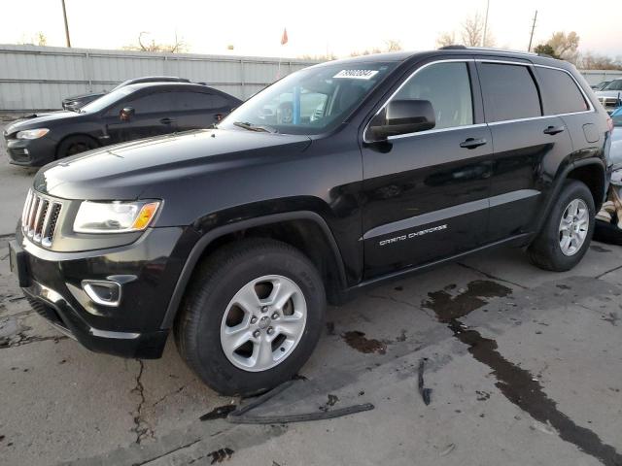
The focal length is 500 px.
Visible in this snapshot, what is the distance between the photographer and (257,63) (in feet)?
77.2

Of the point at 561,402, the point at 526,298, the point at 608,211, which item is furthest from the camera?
the point at 608,211

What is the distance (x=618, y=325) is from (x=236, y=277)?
2.81 metres

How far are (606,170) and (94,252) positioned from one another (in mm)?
4448

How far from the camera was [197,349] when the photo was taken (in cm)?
241

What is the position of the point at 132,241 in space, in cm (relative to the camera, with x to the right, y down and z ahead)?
(-79, 4, 221)

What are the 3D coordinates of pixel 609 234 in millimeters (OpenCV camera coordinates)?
(3190, 16, 5324)

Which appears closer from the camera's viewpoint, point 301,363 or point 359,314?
point 301,363

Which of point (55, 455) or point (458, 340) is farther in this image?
point (458, 340)

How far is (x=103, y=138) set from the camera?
325 inches

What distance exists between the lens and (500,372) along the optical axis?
2934 mm

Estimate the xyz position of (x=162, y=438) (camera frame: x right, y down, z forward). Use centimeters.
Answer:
(-71, 98, 237)

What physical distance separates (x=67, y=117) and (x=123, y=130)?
2.83ft

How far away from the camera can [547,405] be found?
2.63m

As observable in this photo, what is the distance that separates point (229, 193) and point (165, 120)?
22.6 feet

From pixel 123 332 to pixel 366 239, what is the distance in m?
1.40

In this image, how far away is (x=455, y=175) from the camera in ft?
10.8

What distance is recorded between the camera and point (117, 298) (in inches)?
87.7

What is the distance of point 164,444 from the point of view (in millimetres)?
2336

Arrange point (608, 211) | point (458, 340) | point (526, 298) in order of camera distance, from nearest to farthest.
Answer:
point (458, 340) < point (526, 298) < point (608, 211)

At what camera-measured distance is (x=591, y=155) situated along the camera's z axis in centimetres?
434

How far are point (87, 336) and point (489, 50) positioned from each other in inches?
134
